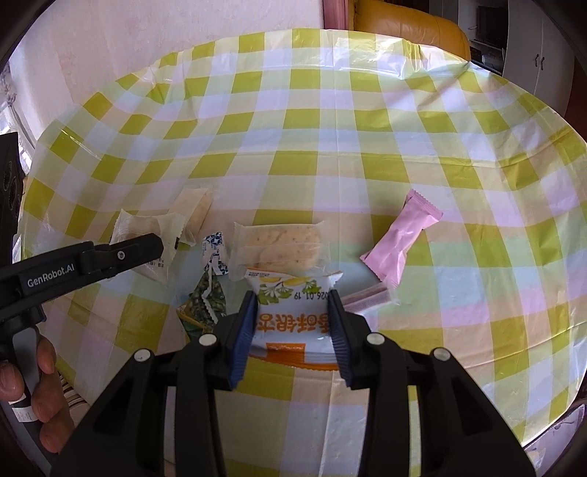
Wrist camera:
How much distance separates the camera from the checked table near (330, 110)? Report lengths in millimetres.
322
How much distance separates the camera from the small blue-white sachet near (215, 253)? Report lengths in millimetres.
180
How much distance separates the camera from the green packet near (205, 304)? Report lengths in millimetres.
131
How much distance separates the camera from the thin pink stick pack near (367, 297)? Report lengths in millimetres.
150
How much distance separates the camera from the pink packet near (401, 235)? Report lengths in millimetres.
163
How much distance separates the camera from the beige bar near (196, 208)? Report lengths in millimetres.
207
